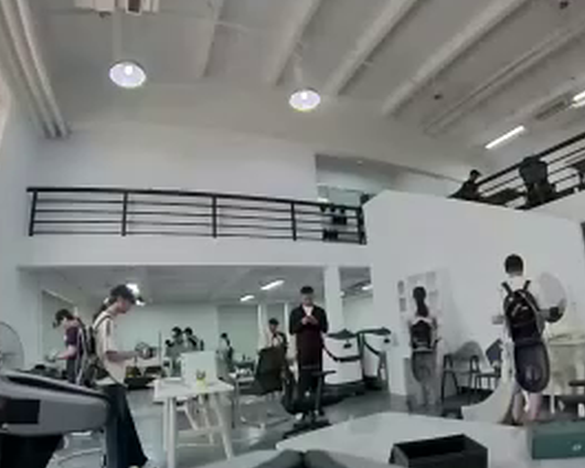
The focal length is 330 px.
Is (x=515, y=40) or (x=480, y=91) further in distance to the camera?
(x=480, y=91)

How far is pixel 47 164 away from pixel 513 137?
978.7 centimetres

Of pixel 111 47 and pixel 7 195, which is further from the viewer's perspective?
pixel 111 47

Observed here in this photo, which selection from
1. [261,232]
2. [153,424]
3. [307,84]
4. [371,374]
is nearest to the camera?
[153,424]

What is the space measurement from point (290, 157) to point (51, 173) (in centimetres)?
426.8

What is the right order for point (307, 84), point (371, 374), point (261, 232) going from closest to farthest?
point (371, 374) → point (261, 232) → point (307, 84)

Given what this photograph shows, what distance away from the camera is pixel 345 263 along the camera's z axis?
6.13 meters

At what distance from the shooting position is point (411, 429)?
1.08m

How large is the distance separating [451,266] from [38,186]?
6599 mm

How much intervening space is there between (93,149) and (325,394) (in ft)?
17.50

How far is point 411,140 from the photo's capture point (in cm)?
774.2

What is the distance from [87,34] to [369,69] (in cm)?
504.8

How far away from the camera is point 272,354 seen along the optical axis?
364.4 cm

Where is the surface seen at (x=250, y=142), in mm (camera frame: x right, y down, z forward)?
(-794, -1750, 6308)

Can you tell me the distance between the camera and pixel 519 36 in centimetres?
506.2

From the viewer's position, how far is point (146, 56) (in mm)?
5308

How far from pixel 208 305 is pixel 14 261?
3962mm

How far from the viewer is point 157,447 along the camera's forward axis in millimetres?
2916

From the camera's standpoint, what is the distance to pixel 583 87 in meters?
5.48

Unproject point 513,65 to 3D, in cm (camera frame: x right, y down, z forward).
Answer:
(427.7, -348.1, 563.2)

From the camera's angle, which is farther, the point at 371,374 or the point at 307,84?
the point at 307,84

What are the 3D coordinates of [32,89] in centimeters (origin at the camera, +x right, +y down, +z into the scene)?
(-364.1, -215.6, 394.5)

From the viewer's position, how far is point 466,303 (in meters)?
4.18
